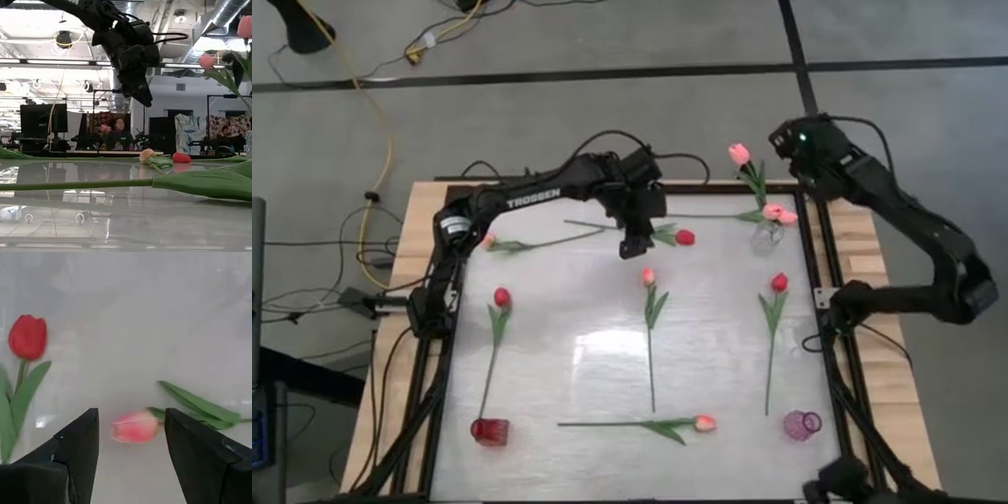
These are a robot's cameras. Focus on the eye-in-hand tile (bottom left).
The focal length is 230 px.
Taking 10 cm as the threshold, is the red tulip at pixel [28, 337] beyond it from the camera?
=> Yes
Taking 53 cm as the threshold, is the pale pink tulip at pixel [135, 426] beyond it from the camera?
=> No
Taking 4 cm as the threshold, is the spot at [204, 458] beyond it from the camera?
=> Yes
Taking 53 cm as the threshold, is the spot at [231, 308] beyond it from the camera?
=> No
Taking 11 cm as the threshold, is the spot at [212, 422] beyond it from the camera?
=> Yes
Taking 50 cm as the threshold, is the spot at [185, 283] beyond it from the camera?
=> No
